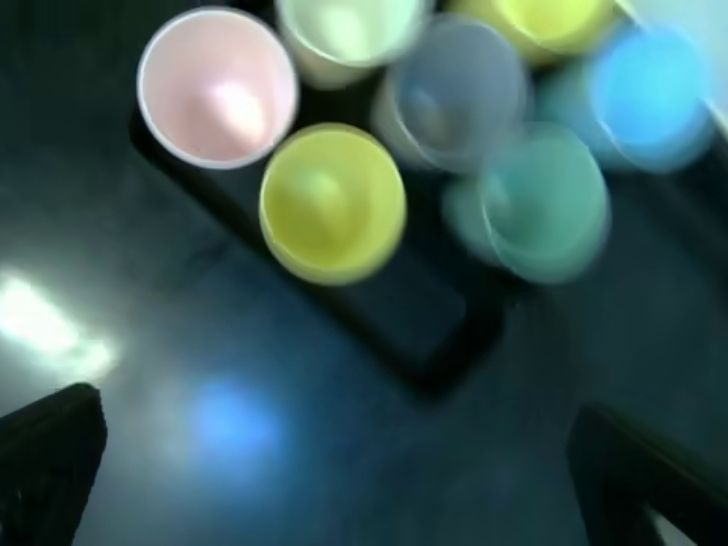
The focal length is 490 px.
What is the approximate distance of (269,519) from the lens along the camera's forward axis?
13.47 inches

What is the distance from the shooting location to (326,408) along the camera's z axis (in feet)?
1.16

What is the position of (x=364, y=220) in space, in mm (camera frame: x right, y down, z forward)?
(0, -30, 282)

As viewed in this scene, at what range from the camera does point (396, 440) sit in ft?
1.21

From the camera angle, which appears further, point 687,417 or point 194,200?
point 687,417

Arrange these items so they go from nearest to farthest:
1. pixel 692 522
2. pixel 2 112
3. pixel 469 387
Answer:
pixel 692 522
pixel 2 112
pixel 469 387

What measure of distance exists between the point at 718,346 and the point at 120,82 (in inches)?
20.54

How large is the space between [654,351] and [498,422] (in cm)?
15.4

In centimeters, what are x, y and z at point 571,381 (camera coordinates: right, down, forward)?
(16.5, 8.7, 41.3)

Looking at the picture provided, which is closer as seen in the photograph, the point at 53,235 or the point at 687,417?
the point at 53,235

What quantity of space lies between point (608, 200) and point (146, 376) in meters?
0.38

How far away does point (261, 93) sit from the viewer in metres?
0.27

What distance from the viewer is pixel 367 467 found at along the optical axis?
0.36 m

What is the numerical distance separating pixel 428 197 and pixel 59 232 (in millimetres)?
245

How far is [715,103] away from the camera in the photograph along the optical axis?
36.2 cm

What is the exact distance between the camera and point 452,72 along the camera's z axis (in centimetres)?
30.5

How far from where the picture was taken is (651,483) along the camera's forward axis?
0.08m

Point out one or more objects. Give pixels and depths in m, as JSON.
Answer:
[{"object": "pink cup", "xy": [216, 87], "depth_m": 0.276}, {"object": "yellow cup", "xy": [332, 203], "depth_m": 0.294}, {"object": "teal cup", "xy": [542, 197], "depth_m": 0.319}]
